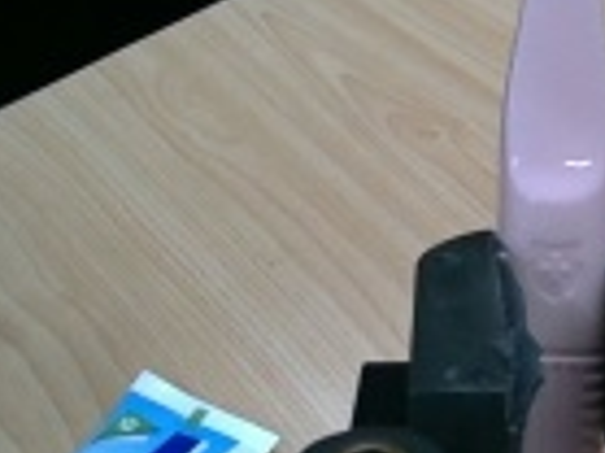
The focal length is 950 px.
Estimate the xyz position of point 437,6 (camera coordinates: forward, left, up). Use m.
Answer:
(0.473, -0.069, 0.110)

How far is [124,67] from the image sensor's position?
49.0cm

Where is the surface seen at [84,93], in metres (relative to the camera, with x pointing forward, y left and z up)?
(0.481, 0.101, 0.063)

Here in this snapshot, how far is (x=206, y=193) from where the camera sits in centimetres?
41.1

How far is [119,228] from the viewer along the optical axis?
0.41 metres

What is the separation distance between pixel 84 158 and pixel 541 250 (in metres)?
0.38

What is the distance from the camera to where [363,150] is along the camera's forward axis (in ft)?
1.34

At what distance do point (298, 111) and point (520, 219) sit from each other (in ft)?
1.16

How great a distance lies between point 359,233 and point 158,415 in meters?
0.10

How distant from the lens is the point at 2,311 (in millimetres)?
390

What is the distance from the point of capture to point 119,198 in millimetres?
422

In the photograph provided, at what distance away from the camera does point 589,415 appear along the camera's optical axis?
0.298ft

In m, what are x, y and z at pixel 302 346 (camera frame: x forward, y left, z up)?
(0.342, -0.001, -0.043)

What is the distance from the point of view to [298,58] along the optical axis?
1.528 feet

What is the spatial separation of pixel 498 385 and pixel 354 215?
31.2 cm

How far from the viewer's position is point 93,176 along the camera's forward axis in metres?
0.44
